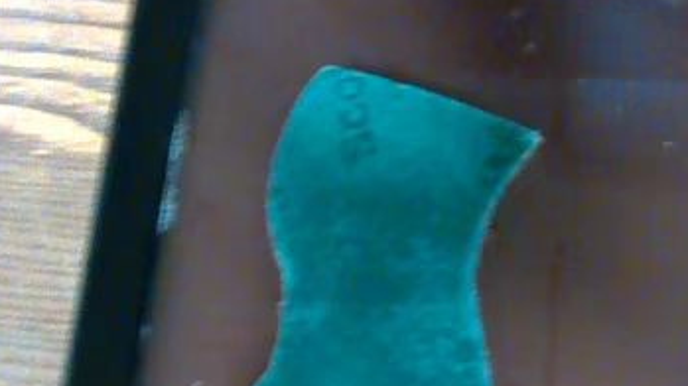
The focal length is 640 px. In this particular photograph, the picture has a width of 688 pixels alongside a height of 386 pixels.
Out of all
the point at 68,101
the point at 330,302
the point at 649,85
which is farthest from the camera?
the point at 68,101

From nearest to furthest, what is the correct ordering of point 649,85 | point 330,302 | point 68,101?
point 330,302
point 649,85
point 68,101

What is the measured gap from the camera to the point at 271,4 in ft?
0.73

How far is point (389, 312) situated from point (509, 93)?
0.08m

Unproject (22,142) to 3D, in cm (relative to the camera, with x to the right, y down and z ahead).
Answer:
(-11.1, -1.7, 23.3)

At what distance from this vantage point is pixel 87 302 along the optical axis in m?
0.17

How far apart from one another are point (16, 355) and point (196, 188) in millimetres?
82

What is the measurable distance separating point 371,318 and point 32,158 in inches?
5.38

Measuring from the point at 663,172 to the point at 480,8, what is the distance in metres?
0.08

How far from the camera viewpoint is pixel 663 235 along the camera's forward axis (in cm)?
18.6

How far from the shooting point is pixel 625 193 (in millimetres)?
191

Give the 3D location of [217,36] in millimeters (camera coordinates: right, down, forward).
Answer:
(-41, -51, 221)

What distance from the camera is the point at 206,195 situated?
20.9 cm

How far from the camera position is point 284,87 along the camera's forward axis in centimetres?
21.5

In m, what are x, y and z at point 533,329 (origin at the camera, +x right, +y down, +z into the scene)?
(0.057, 0.041, 0.186)

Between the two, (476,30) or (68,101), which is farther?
(68,101)

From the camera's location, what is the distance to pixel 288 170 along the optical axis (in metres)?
0.19

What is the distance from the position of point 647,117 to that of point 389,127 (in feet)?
0.27

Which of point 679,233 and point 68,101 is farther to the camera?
point 68,101

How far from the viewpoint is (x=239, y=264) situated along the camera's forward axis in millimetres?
202

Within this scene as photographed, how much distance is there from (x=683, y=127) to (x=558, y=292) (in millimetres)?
65

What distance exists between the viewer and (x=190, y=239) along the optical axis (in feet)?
0.67

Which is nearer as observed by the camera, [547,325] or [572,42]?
[547,325]
